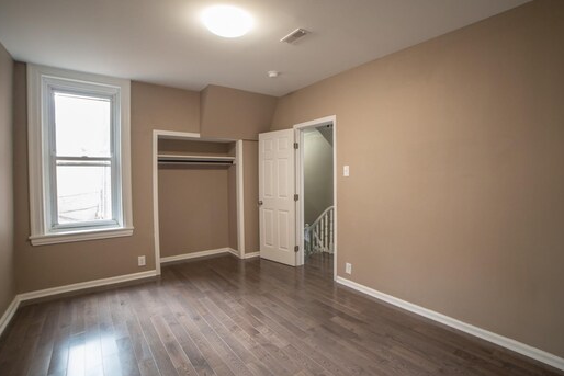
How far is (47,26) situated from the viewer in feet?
8.22

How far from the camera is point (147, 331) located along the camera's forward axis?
2652mm

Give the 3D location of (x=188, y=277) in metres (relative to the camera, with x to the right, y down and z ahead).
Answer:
(-1.25, 1.22, 4.03)

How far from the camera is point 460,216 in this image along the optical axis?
2.37 m

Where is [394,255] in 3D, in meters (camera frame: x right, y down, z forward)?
(1.21, 0.72, 2.93)

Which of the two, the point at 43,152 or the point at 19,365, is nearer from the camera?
the point at 19,365

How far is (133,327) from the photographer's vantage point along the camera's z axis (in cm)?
275

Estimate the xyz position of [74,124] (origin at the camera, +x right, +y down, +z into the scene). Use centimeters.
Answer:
(-253, -79, 370)

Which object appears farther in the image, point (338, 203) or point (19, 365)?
point (338, 203)

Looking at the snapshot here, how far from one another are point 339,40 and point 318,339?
2.68 meters

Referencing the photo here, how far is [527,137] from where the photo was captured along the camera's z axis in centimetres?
195

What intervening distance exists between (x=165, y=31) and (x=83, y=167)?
218cm

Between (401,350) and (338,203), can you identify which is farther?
(338,203)

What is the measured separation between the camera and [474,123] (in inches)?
88.6

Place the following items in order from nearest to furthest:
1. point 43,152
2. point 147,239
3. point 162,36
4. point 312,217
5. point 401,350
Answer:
point 401,350, point 162,36, point 43,152, point 147,239, point 312,217

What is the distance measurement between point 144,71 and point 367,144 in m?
2.80

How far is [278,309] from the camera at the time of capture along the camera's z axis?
9.74ft

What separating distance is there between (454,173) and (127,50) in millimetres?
3356

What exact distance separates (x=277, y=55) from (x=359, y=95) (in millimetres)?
1042

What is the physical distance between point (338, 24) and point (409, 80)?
0.93m

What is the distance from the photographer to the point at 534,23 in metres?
1.88

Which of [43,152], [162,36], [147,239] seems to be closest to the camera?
[162,36]

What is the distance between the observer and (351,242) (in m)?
3.43
